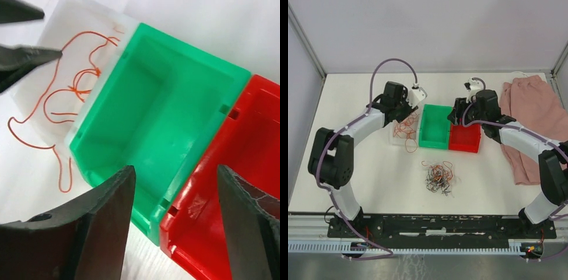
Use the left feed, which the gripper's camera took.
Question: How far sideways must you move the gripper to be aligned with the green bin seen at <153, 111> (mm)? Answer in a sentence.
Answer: The sideways correction needed to align the end effector with the green bin seen at <153, 111> is 28 millimetres left.

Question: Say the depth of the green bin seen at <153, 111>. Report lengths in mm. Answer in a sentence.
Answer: Relative to the camera, the green bin seen at <153, 111> sits at a depth of 306 millimetres.

